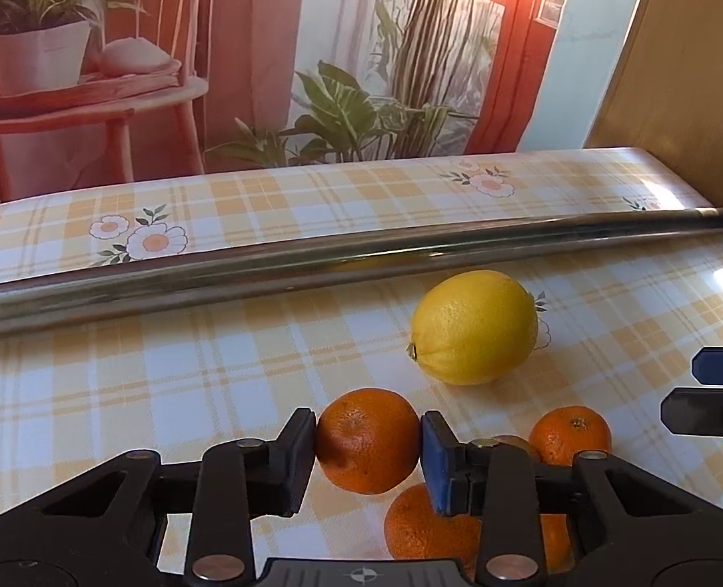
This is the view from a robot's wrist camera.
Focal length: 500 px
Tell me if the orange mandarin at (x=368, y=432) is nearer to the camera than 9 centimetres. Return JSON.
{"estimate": false}
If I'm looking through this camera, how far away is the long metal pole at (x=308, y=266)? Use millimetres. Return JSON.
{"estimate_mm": 260}
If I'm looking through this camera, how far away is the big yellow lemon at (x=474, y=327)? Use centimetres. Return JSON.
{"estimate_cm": 21.5}
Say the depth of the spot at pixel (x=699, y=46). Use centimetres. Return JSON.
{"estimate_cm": 46.4}
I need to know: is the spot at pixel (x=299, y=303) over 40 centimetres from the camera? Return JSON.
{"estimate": false}
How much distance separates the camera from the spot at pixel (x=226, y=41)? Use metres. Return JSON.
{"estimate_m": 0.539}
